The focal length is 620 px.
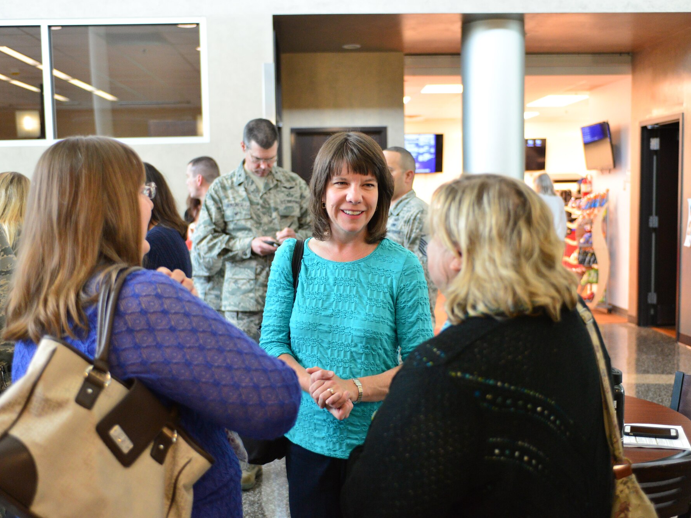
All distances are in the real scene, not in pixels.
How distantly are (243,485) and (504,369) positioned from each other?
8.63ft

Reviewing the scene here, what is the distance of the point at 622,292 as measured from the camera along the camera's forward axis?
27.7 ft

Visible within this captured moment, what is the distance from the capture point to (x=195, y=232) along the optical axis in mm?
3498

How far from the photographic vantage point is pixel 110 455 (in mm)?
898

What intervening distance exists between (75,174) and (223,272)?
8.88 ft

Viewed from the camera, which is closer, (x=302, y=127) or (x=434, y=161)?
(x=302, y=127)

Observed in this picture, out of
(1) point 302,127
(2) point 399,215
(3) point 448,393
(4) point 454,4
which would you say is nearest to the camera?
(3) point 448,393

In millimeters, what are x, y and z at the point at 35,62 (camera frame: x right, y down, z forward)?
(-2833, -1798, 5719)

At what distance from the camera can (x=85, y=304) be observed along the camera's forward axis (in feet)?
3.31

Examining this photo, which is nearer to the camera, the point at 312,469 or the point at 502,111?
the point at 312,469

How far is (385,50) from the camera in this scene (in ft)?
23.5

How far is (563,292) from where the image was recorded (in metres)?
1.04

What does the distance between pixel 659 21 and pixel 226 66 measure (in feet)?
14.3

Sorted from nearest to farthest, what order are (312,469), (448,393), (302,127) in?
1. (448,393)
2. (312,469)
3. (302,127)

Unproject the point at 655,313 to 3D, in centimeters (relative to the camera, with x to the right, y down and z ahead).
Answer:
(385, 68, 766)

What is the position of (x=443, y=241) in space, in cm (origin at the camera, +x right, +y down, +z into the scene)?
(17, -3, 110)

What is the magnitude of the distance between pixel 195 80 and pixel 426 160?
713cm

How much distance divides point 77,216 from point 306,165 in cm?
638

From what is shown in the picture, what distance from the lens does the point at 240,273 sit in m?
3.42

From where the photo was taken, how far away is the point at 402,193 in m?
3.78

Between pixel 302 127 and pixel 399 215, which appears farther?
pixel 302 127

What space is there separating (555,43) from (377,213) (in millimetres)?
6441

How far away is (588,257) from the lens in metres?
8.82
